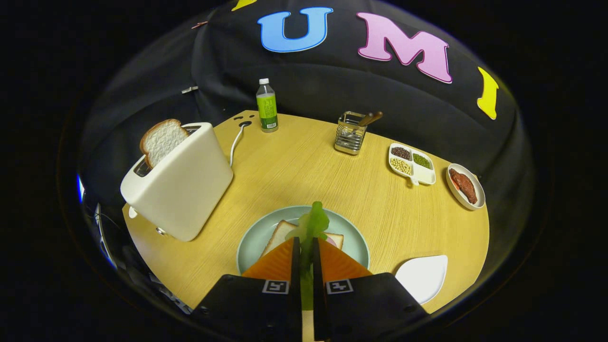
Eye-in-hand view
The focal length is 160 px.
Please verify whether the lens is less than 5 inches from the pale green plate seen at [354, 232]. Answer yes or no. no
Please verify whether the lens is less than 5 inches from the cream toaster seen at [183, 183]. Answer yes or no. no
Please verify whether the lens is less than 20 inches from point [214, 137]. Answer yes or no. yes
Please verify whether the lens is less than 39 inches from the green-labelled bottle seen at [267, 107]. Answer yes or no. yes
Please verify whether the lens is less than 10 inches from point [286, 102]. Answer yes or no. no
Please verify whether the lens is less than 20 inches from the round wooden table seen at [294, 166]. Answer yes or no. yes
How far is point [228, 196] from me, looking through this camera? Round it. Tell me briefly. Roughly 12 inches from the viewpoint.
